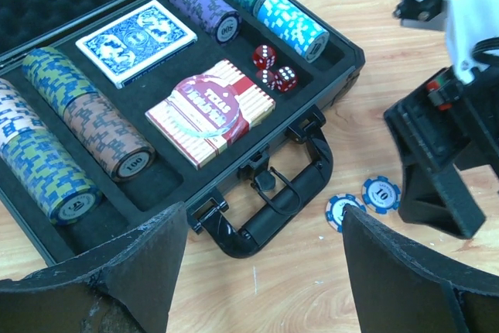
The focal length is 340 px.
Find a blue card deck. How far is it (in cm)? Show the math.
Position in the image: (138, 42)
Endpoints: (96, 65), (175, 17)
Apparent size = sqrt((175 - 96)^2 + (65 - 17)^2) = 92 px
Actual size ≈ 8.9 cm
Distance = focal length * actual size / apparent size = 340 * 8.9 / 92 = 32.9 cm
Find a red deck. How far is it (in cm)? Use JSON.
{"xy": [243, 100], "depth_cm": 28.7}
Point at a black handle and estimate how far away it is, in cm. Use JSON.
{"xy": [275, 217], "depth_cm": 28.6}
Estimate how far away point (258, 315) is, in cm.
27.1
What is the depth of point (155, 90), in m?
0.294
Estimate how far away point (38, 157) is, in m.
0.240
